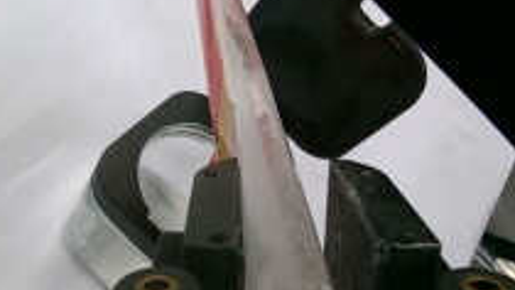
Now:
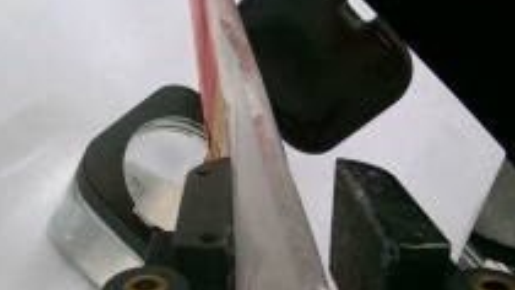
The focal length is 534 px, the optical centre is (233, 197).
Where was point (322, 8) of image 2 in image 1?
[334, 13]
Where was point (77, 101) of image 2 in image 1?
[89, 107]
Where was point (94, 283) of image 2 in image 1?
[107, 287]
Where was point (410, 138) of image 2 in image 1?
[422, 140]
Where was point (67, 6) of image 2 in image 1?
[78, 11]
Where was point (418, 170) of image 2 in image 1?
[429, 172]
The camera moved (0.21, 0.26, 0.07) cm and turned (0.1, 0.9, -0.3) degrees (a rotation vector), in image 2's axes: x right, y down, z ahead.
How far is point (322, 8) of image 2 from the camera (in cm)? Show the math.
In image 1: (334, 13)
Lens distortion: small
With the camera's turn undone = (334, 13) rotated by (-0.1, -0.9, 0.3) degrees = (326, 15)
Shift in y = 15 - 8 = 7 px, too small to triangulate
Depth ≈ 20.5 cm
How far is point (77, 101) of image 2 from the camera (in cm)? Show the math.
In image 1: (89, 107)
Lens distortion: small
With the camera's turn undone = (89, 107) rotated by (-0.1, -0.9, 0.3) degrees = (80, 107)
Shift in y = 107 - 101 = 6 px, too small to triangulate
Depth ≈ 31.0 cm
